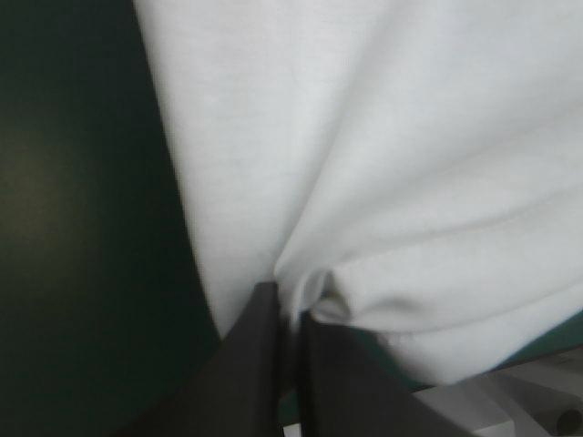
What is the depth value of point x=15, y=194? 168 millimeters
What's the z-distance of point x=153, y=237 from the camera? 180 millimeters
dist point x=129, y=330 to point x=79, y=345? 20 millimeters
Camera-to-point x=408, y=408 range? 65 millimeters
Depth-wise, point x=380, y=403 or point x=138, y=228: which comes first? Point x=380, y=403
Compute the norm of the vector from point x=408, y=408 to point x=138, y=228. 137 millimeters
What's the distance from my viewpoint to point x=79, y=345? 182 millimeters
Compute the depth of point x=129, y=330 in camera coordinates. 185 millimeters
